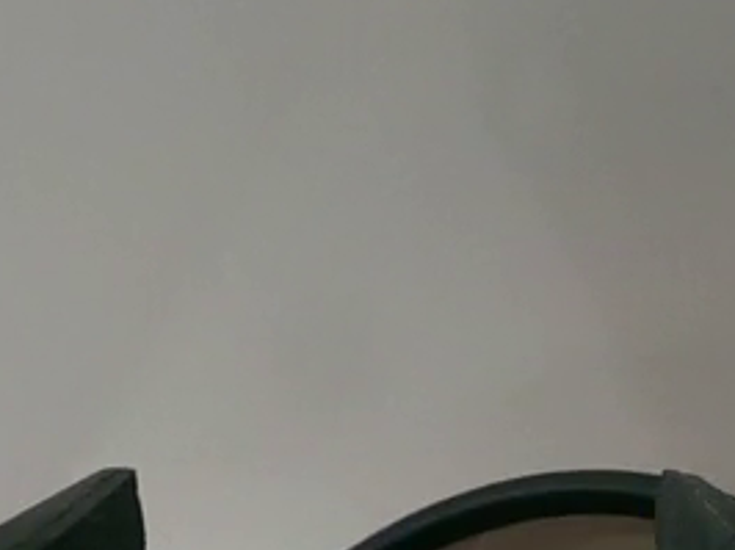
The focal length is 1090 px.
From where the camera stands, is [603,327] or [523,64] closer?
[523,64]

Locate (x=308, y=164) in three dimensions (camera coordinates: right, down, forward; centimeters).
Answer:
(-1.7, -3.3, 33.2)

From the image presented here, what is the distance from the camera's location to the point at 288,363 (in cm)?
39.9

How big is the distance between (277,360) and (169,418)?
0.244ft

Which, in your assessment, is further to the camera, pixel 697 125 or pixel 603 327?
pixel 603 327

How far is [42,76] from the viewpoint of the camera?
1.129ft

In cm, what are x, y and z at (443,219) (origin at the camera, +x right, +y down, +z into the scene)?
(2.3, -1.6, 32.8)

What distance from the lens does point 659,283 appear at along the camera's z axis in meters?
0.317

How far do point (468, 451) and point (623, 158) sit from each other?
0.148 metres

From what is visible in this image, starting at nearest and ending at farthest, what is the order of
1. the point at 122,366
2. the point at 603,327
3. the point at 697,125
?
1. the point at 697,125
2. the point at 603,327
3. the point at 122,366

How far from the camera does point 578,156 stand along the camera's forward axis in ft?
0.975

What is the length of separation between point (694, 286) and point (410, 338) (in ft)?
0.327

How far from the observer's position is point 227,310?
390 millimetres

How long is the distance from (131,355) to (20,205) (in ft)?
0.238

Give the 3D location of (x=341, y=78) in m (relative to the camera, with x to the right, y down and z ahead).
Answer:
(-0.007, -0.054, 0.307)

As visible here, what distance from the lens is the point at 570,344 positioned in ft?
1.133

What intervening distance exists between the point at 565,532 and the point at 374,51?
0.138m

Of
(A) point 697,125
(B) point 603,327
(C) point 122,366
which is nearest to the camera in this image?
(A) point 697,125

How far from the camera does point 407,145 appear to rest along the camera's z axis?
12.36 inches

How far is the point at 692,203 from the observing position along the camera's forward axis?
295 millimetres

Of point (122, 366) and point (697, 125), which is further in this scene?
point (122, 366)

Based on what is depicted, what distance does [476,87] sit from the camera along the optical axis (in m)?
0.294

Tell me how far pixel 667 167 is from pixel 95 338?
0.778 feet
